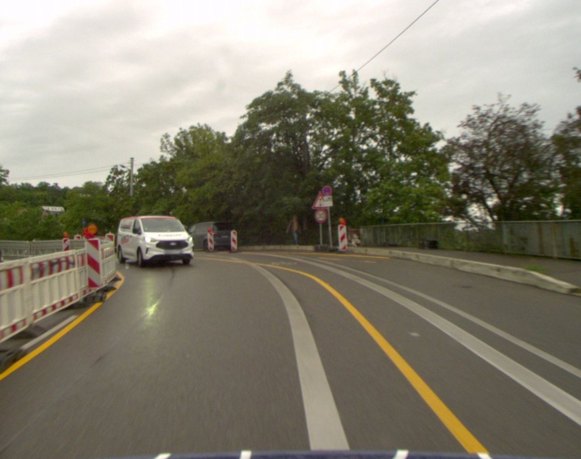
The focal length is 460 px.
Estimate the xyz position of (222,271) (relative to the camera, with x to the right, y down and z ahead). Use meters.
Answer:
(-2.28, 1.36, 14.97)

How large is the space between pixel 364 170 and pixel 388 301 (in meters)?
20.2

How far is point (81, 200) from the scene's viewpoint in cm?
4309

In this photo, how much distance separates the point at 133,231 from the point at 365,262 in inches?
356

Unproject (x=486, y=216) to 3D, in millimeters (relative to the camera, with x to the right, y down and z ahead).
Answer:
(6497, -468, 16364)

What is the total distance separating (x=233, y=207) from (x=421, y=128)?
15.6 metres

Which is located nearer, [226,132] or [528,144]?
[528,144]

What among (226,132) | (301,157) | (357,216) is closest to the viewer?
(357,216)

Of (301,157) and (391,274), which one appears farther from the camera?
(301,157)

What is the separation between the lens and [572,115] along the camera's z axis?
661 inches

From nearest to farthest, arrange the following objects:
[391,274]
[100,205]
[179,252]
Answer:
[391,274]
[179,252]
[100,205]

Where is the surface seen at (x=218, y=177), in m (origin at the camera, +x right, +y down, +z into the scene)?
(-5.39, -3.81, 33.23)

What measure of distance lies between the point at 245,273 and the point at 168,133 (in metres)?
40.3

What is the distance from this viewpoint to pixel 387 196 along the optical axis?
2389cm

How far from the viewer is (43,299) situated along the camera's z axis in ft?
23.1

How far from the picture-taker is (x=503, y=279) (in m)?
10.2

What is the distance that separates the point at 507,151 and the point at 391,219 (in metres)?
8.28

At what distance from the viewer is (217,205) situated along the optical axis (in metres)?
34.2

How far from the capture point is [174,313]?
27.4 feet

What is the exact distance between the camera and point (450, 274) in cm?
1198

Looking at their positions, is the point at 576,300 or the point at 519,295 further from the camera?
the point at 519,295

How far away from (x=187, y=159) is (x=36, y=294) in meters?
42.5

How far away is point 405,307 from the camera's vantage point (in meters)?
8.09
